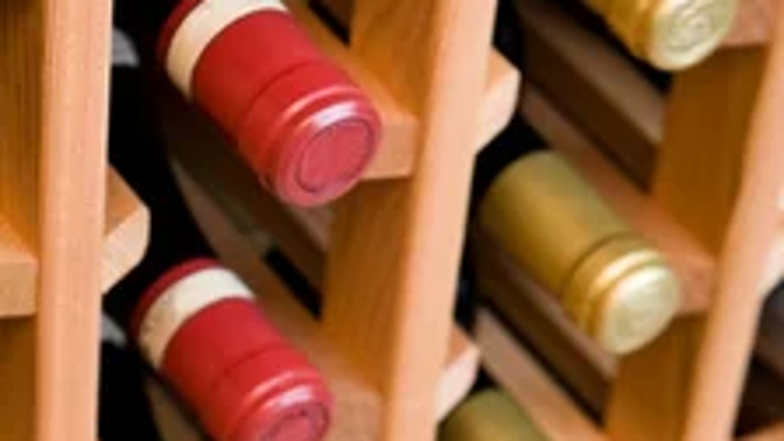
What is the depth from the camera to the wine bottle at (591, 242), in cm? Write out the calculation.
Edge pixels: (488, 158), (663, 334)
True span across the line of sight ≈ 8.0 cm
Apparent span = sqrt((663 - 488)^2 + (334 - 158)^2) = 248 px
Focal length ≈ 2720 px
Distance = focal length * true span / apparent span = 2720 * 8.0 / 248 = 87.7 cm
